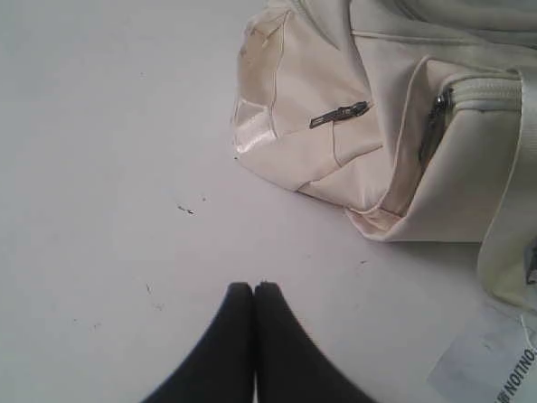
Distance of the tag near column 492, row 370 from the gripper fingertips, in inches? Roughly is fine. Answer in a sentence.
The Euclidean distance from the gripper fingertips to the tag near column 492, row 370 is 7 inches.
